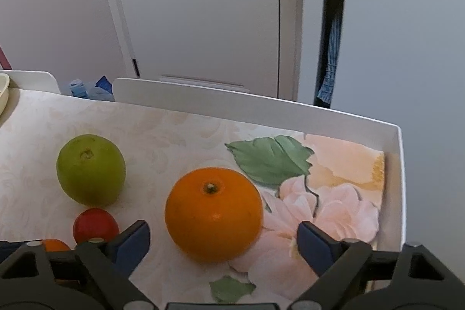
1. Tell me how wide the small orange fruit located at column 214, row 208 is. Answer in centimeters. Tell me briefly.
It's about 5.6 centimeters across.
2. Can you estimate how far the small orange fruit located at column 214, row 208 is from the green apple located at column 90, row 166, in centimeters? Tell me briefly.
approx 9.1 centimeters
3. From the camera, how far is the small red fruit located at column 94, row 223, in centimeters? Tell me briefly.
Estimated at 16.6 centimeters.
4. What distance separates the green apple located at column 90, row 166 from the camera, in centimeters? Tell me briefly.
I'd say 17.8 centimeters.
